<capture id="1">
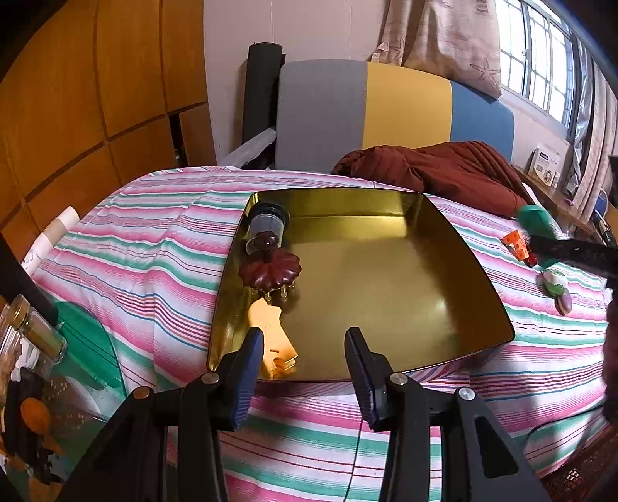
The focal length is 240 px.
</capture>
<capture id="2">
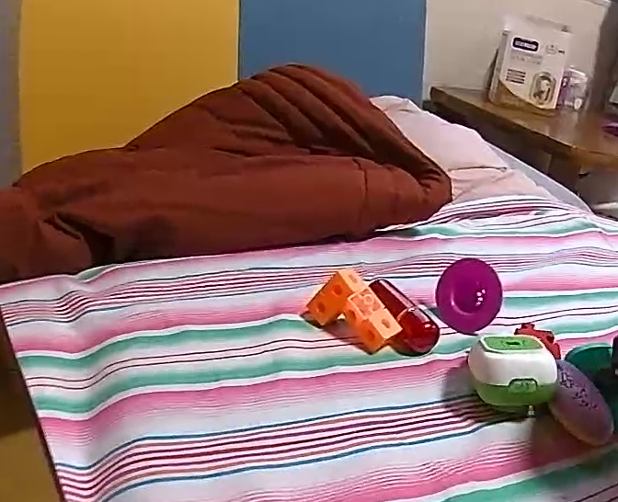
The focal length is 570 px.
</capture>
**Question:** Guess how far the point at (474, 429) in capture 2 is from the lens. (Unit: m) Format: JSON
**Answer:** {"value_m": 0.315}

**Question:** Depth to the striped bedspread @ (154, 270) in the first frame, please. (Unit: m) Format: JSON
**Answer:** {"value_m": 0.275}

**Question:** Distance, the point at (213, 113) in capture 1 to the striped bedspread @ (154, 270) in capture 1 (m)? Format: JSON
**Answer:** {"value_m": 1.311}

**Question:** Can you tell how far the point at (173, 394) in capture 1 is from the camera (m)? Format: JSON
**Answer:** {"value_m": 0.070}

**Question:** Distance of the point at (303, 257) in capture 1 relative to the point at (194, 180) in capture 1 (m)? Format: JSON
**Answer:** {"value_m": 0.398}

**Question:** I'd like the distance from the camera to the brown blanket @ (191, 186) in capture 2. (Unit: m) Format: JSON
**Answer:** {"value_m": 0.496}

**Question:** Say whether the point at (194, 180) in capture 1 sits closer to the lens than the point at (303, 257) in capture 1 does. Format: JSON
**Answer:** {"value": false}

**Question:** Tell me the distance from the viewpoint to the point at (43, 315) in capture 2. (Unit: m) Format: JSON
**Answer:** {"value_m": 0.402}

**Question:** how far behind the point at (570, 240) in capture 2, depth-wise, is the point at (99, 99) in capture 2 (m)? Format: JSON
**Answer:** {"value_m": 0.297}

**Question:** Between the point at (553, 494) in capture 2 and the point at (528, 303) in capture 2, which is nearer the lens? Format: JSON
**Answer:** {"value": "point at (553, 494) in capture 2"}

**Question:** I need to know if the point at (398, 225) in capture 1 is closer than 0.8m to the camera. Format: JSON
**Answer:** {"value": true}

